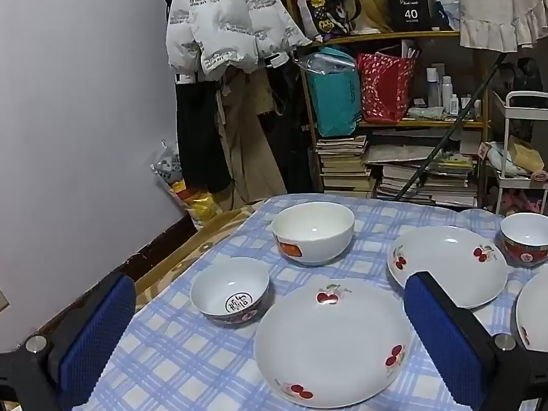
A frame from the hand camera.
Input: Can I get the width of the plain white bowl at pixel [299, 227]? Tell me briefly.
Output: Somewhere near 13.2 cm.
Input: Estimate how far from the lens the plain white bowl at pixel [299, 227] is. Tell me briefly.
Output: Roughly 55.5 cm.
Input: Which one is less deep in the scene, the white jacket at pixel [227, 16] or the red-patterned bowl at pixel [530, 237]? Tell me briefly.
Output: The red-patterned bowl is closer.
